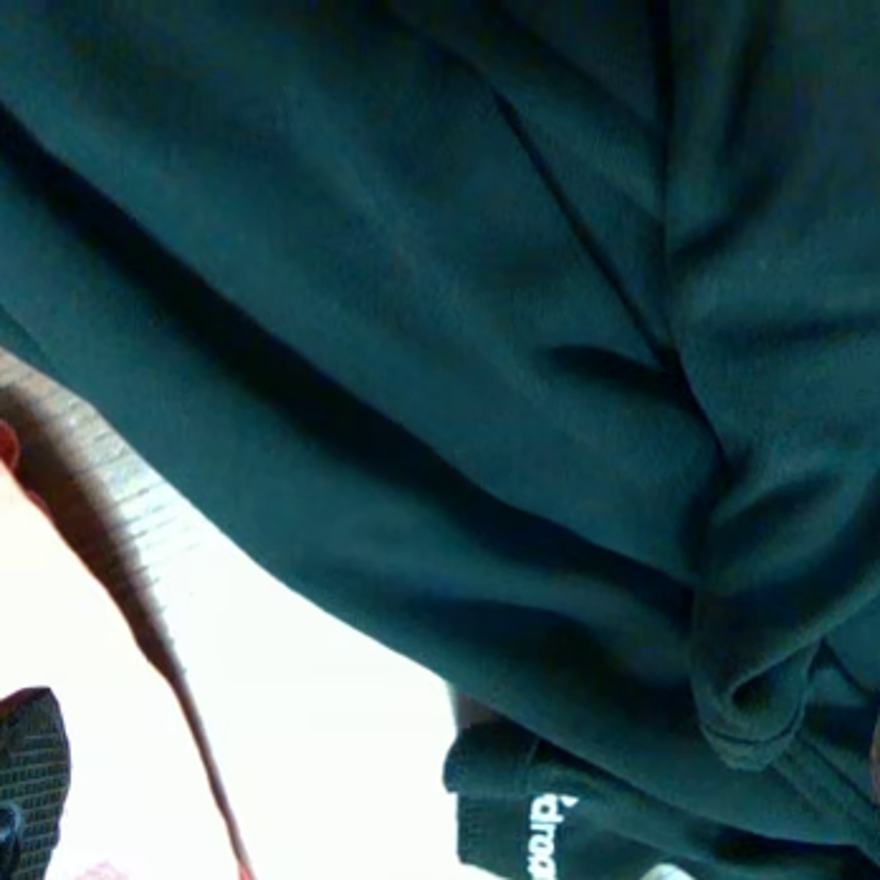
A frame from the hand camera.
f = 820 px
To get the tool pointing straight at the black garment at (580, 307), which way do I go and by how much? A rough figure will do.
29mm right and 18mm up

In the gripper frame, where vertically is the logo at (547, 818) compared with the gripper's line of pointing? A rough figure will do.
130mm down

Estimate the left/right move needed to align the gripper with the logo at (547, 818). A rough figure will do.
25mm right

